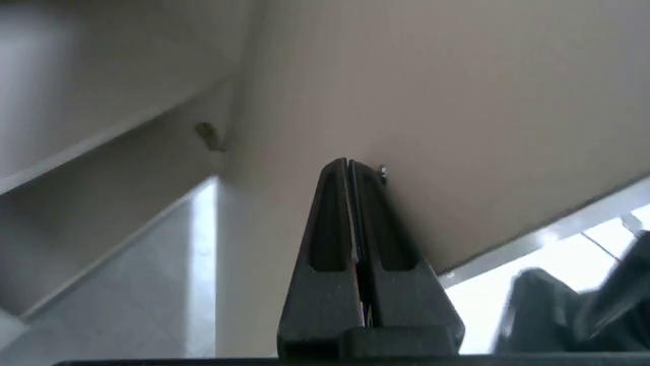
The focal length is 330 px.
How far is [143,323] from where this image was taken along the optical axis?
0.63 metres

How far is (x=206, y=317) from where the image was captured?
27.11 inches

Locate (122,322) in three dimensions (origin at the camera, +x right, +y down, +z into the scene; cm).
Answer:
(-38.0, 25.6, 61.5)

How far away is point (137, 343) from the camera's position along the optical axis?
24.12 inches

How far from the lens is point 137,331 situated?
2.034 feet

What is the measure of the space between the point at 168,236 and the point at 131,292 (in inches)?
5.06

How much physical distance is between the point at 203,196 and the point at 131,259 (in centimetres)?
20.4

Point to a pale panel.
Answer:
(488, 112)

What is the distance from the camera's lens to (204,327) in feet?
2.23

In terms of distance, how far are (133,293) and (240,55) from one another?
50.5 centimetres

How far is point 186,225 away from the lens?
2.432ft

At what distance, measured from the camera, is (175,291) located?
26.70 inches

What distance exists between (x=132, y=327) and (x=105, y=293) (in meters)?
0.08

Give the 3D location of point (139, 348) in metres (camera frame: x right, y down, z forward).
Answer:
(-0.345, 0.301, 0.611)

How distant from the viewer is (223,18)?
419mm
